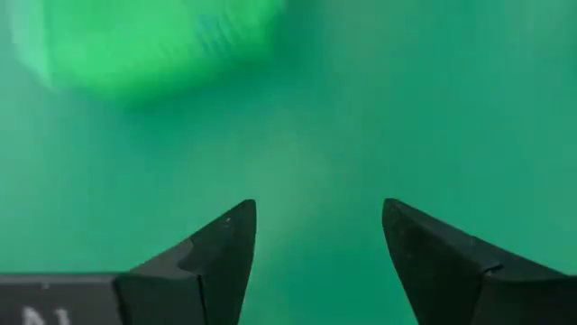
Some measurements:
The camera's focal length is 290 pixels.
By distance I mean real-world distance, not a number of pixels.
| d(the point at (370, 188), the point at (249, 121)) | 0.100m. |
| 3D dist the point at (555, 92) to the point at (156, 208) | 0.292m. |
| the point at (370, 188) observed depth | 0.194m. |
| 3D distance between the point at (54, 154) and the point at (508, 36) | 0.361m. |
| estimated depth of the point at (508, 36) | 0.223m. |
